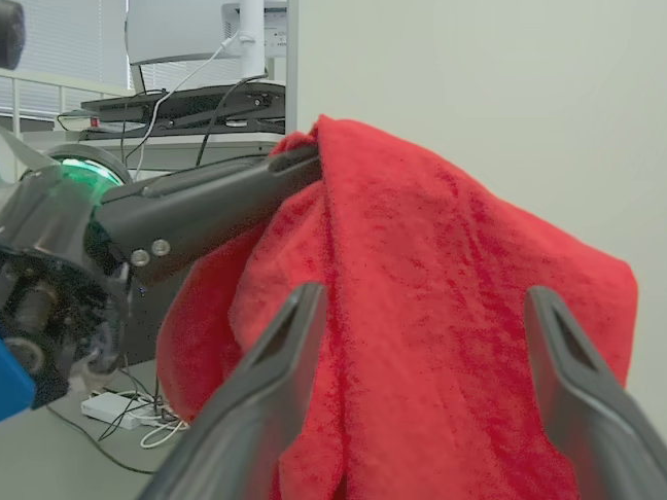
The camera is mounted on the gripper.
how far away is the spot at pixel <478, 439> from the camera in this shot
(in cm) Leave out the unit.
13.7
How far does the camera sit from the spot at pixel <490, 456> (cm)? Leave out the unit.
13.6
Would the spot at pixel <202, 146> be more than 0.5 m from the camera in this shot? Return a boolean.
True
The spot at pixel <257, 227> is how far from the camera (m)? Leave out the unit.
0.173
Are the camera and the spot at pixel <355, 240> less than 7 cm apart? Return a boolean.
False
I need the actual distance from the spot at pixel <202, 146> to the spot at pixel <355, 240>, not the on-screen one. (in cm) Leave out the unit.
107.3
